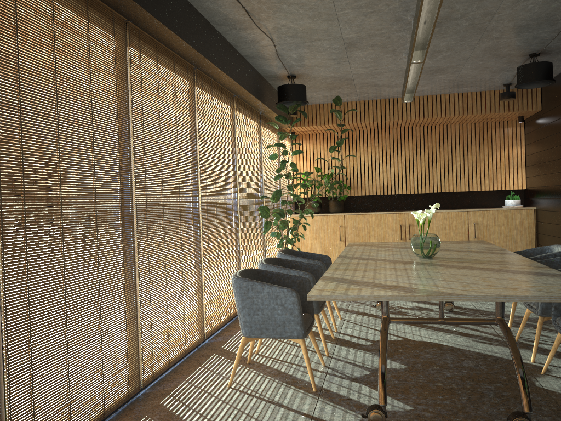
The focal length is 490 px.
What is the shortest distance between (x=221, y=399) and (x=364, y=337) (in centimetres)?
210

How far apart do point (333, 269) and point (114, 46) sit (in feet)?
8.44

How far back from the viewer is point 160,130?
4.51 meters

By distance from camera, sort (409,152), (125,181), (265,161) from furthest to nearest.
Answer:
(409,152)
(265,161)
(125,181)

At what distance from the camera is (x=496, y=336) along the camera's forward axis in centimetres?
526

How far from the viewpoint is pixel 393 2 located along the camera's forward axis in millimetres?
4857

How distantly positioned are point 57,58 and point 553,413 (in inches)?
161

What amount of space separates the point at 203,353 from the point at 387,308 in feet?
7.25

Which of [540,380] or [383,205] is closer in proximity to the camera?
[540,380]

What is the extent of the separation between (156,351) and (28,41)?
2.69m

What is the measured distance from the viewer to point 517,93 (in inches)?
356

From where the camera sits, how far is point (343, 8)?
4.96 meters

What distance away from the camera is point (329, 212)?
11085mm

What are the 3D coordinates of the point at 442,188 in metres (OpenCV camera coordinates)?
(3.47, -0.46, 10.37)

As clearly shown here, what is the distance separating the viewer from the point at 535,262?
4.28m

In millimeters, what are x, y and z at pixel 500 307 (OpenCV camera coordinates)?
(1617, 715, 3572)

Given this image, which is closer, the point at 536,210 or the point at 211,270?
the point at 211,270

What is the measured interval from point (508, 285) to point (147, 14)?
11.0ft

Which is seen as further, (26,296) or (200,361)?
(200,361)

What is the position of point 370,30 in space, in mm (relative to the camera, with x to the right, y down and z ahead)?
(1045, -2087, 5634)

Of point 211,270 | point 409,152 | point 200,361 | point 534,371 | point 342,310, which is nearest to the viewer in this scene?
point 534,371

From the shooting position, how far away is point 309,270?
5.43 m

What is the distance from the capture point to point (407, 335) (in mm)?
5427
